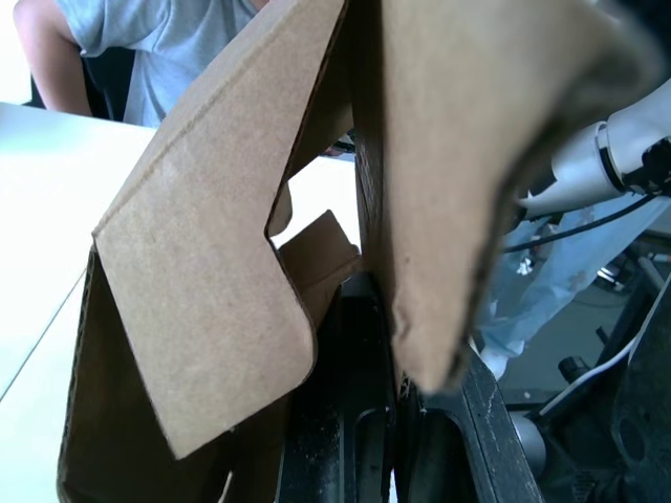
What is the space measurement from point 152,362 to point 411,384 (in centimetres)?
3.9

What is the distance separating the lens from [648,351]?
0.826ft

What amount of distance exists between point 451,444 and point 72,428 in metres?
0.064

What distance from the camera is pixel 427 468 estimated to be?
2.44 inches

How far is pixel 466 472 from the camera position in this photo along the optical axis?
0.057m

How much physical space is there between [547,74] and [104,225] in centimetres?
6.8

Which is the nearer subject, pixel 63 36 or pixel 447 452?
pixel 447 452

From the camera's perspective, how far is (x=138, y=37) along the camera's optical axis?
68.9cm

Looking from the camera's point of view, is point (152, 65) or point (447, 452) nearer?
point (447, 452)

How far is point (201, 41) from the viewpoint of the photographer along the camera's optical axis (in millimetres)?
692

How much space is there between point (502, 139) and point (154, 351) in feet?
0.182

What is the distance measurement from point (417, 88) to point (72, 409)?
0.077 meters

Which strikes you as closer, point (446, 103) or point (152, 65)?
point (446, 103)

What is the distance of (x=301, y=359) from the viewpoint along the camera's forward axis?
0.054m

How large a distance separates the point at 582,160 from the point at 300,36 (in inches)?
13.05

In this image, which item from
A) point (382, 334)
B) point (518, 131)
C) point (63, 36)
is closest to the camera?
point (518, 131)

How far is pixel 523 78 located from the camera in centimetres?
5.1

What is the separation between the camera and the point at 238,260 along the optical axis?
0.175ft

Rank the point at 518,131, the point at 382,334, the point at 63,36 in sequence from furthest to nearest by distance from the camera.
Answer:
the point at 63,36 → the point at 382,334 → the point at 518,131

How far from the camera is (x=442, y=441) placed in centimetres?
6.0

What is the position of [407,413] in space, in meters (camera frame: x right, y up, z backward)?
(0.011, -0.025, -0.062)

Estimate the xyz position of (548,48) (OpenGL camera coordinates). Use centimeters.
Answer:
(2.8, 2.6, -5.4)

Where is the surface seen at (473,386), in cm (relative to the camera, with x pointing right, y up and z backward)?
(2.2, -2.1, -6.4)
